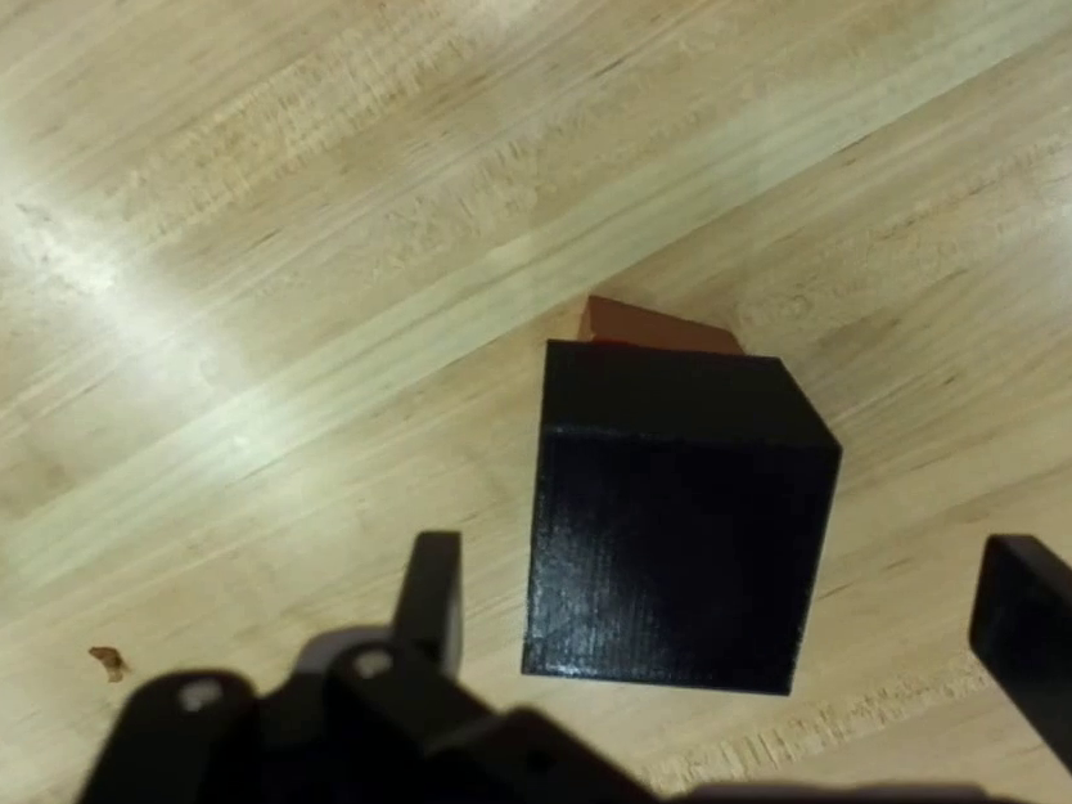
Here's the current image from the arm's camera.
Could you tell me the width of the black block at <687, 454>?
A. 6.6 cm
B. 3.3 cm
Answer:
A
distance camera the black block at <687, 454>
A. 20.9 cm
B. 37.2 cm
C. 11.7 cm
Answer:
A
